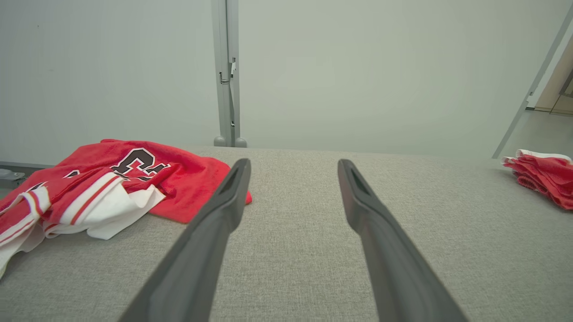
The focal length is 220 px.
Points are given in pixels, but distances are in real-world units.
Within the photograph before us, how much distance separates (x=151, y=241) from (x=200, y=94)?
51.8cm

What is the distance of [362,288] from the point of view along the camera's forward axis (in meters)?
0.19

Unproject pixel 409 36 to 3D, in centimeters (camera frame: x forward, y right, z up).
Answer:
(58.1, 33.5, 32.0)

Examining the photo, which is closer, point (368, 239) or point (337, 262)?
point (368, 239)

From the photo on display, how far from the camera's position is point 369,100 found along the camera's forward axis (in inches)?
26.27

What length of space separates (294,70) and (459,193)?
491mm

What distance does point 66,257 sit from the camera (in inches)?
7.78

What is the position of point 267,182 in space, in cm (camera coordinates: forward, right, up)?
(31.6, -2.6, -4.2)

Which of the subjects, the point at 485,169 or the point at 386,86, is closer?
the point at 485,169

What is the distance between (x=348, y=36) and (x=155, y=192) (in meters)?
0.59

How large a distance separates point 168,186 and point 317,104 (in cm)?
51.3

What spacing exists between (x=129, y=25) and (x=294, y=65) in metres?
0.45

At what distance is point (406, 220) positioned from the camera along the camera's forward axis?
0.27 metres

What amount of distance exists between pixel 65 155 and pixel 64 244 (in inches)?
30.15

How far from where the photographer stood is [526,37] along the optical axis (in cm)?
56.9

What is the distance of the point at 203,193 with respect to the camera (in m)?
0.25

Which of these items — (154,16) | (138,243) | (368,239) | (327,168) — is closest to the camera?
(368,239)

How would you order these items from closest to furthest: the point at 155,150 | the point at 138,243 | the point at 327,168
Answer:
1. the point at 138,243
2. the point at 155,150
3. the point at 327,168

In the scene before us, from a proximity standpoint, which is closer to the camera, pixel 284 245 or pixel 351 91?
pixel 284 245

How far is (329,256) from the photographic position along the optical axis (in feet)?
0.71

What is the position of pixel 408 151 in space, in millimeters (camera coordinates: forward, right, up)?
(746, 423, 7)

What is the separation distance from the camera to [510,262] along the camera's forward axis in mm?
224

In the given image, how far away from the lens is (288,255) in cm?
21.5
